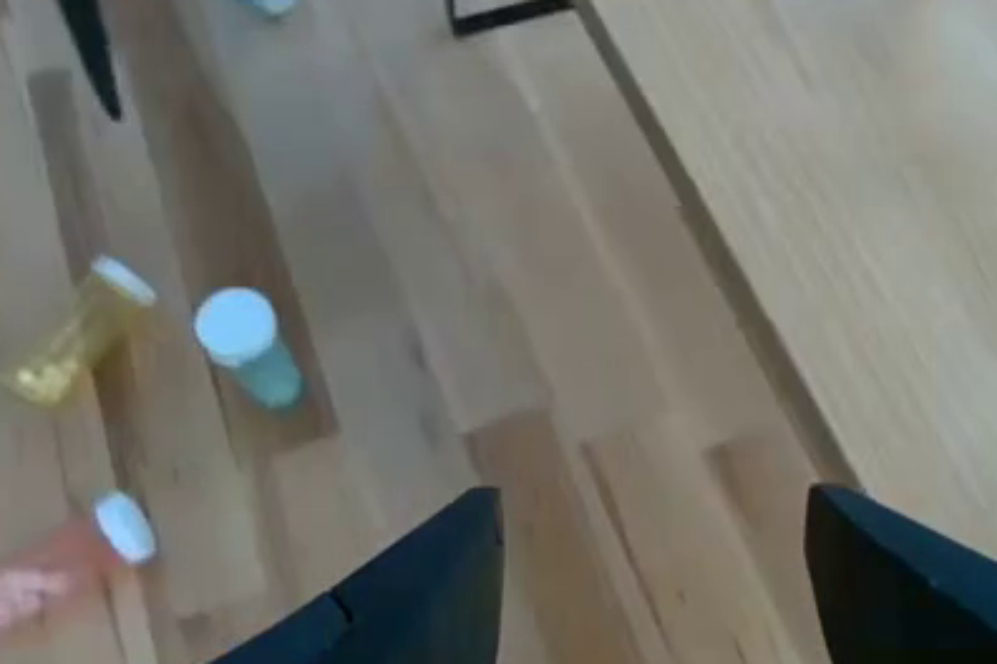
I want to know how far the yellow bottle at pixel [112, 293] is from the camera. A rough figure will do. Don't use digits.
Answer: Thirty-three centimetres
